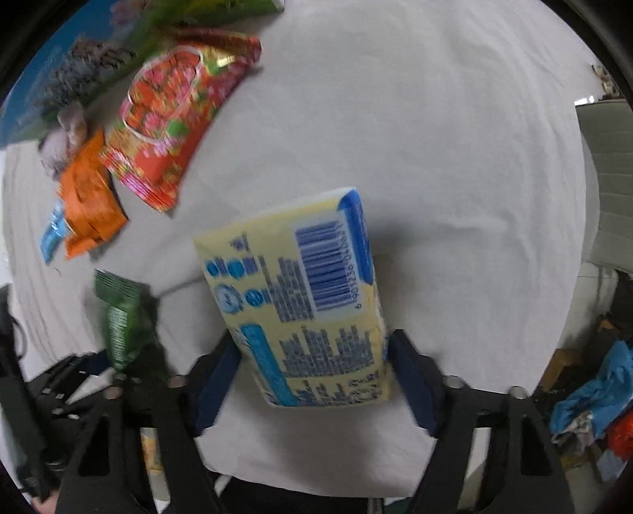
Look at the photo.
Point to a yellow tissue pack.
=> [304, 300]
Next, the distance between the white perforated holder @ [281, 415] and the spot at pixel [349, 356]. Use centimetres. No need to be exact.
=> no white perforated holder visible
Judging from the image, how far is the spot at pixel [203, 102] from the spot at pixel [188, 203] in centimetres? No need to be exact.
=> 6 centimetres
